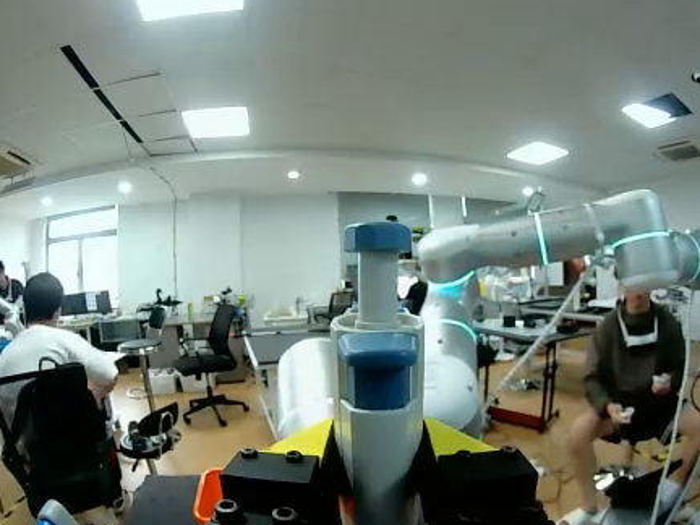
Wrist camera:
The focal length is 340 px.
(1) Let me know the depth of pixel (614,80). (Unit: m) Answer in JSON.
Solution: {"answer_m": 1.843}
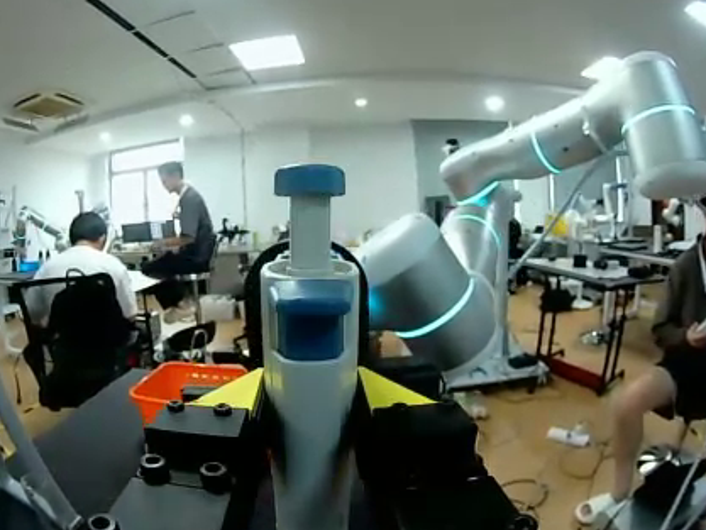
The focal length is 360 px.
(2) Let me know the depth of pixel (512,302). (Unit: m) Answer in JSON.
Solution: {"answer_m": 4.115}
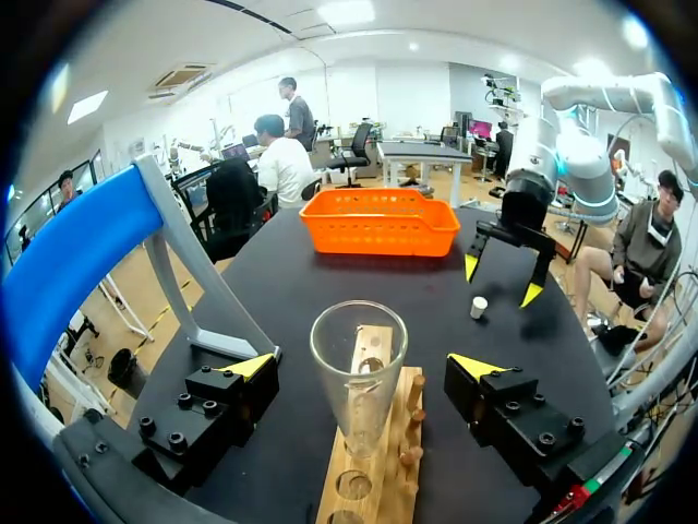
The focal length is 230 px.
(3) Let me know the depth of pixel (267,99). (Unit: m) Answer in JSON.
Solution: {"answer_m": 3.972}
